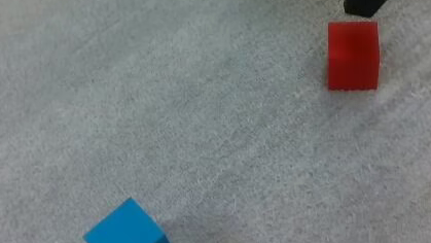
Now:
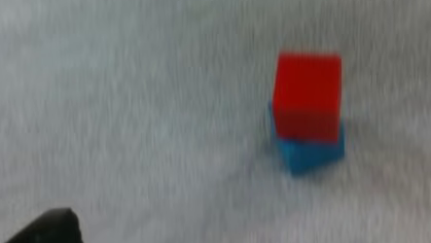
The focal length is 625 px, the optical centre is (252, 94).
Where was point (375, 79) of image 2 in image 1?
[187, 171]
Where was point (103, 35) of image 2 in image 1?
out of view
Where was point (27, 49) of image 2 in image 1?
out of view
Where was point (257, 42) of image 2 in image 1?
[62, 174]
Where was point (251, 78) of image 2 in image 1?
[65, 213]
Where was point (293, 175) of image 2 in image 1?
out of view
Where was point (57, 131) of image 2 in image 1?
out of view
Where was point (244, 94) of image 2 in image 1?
[62, 232]
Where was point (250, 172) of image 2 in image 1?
out of view
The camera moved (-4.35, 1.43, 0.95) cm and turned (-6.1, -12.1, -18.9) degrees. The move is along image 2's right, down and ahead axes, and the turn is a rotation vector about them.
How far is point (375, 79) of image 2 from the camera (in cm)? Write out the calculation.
Same point in image 1: (187, 171)
Lens distortion: small
Corrected for the turn = (187, 171) rotated by (6.1, 12.1, 18.9) degrees = (307, 102)
Parallax in x = 307 - 375 = -68 px
Pixels from centre = 307 - 252 = 55 px
Depth = (focal length × move right - pixels from centre × move ahead) / parallax = (625 × (-4.35) - 55 × 0.95) / (-68) = (-2718.75 - 52.25) / (-68) = -2771 / (-68) = 40.8 cm
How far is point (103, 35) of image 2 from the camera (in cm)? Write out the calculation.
Same point in image 1: out of view, so can't triangulate
Depth by eye ≈ 44.3 cm
